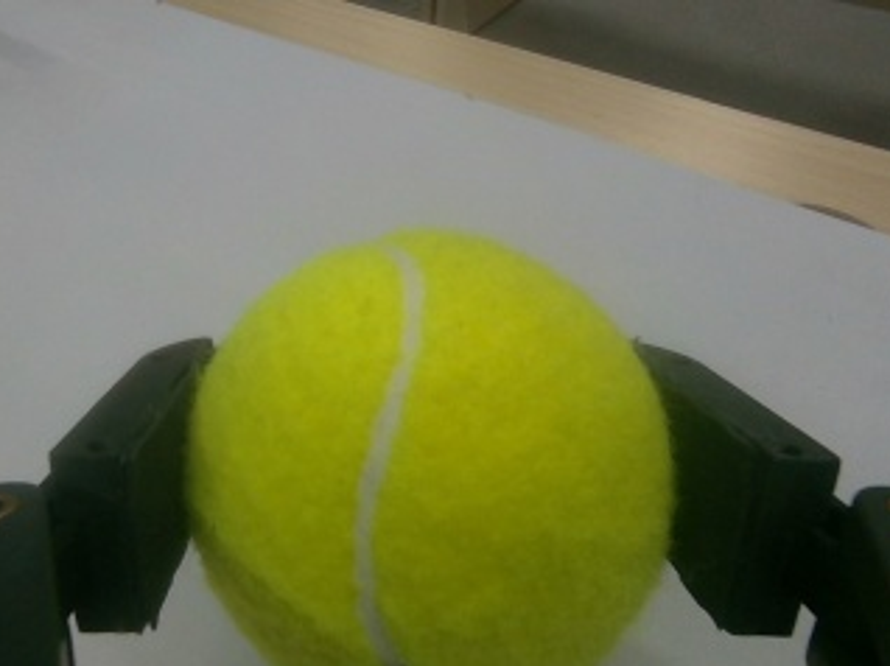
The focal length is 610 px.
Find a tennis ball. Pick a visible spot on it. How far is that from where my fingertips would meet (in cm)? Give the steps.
Where the fingertips would meet: pixel (405, 370), depth ≈ 11.2 cm
Tennis ball: pixel (429, 474), depth ≈ 6.5 cm
Forward = object depth - fingertip depth = 6.5 - 11.2 = -4.7 cm
Right of the fingertips ≈ -0.1 cm
Down from the fingertips ≈ 0.8 cm
Total distance = sqrt(forward^2 + right^2 + down^2) = sqrt((-4.7)^2 + (-0.1)^2 + 0.8^2) = 4.8 cm
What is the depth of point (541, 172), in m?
0.238
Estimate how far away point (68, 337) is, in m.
0.189
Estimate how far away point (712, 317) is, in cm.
19.1
